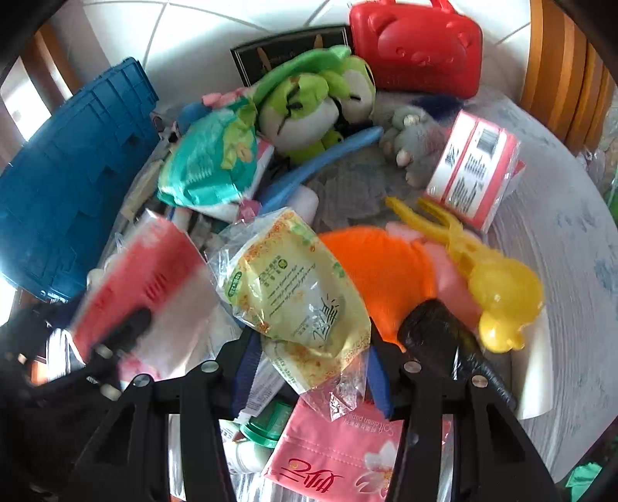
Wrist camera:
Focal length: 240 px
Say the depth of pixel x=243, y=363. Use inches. It's 3.2in away.
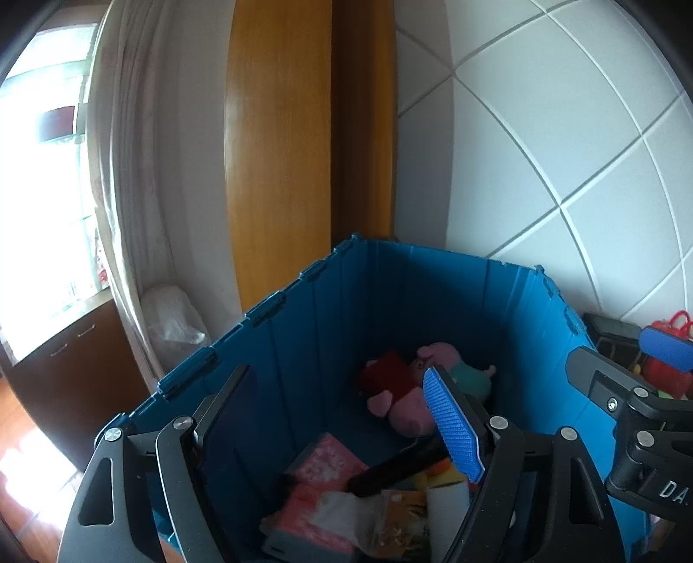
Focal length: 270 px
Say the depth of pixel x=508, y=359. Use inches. It's 18.0in away.
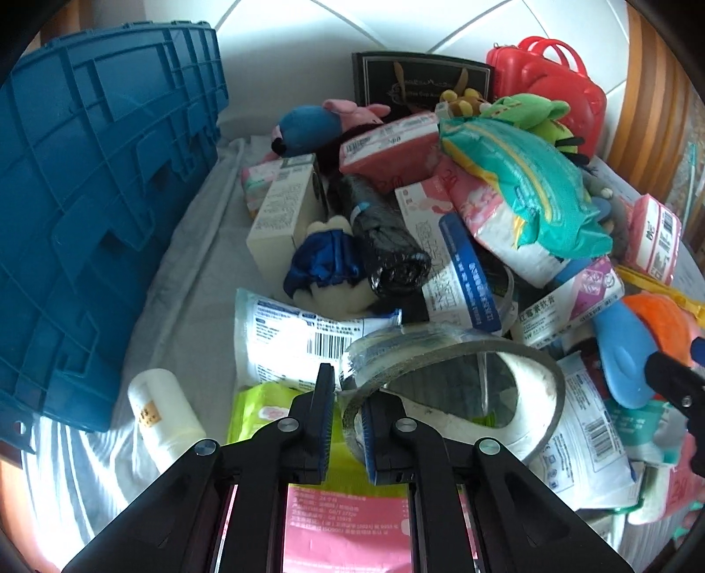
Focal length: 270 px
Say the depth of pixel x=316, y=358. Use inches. It's 5.8in away.
